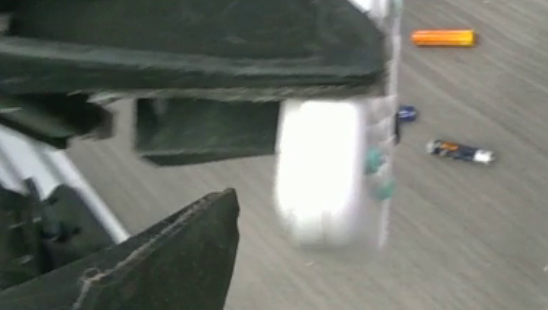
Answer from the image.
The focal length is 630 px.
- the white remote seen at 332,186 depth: 12.9 cm
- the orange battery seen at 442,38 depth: 40.3 cm
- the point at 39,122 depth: 16.5 cm
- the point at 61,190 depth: 54.2 cm
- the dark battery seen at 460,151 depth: 37.3 cm
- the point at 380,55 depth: 12.5 cm
